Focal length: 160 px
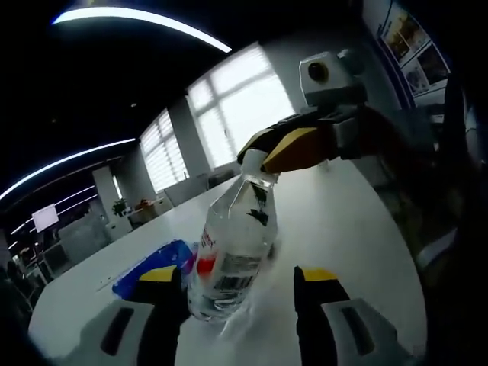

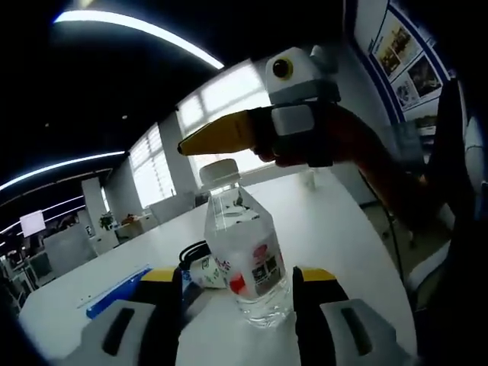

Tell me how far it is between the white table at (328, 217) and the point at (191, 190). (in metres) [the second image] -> 3.02 m or so.
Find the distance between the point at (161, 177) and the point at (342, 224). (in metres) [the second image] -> The distance is about 3.86 m.
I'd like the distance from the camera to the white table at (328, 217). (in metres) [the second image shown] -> I'd estimate 0.36 m.
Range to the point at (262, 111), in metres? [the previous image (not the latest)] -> Around 2.24 m.
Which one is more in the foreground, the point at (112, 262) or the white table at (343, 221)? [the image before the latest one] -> Should be the white table at (343, 221).
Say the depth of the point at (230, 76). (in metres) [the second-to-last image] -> The camera is 2.21 m from the point at (230, 76).
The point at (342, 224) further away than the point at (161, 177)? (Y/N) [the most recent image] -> N
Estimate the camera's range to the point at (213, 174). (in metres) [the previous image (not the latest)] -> The camera is 3.11 m from the point at (213, 174).
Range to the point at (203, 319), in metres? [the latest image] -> Depth: 0.17 m.
